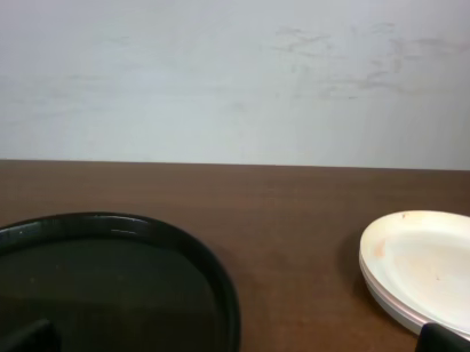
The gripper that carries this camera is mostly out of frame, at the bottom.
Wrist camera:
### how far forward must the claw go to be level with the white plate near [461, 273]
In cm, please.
23.3 cm

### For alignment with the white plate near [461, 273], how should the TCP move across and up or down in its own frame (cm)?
Right by 22.1 cm, then down by 14.2 cm

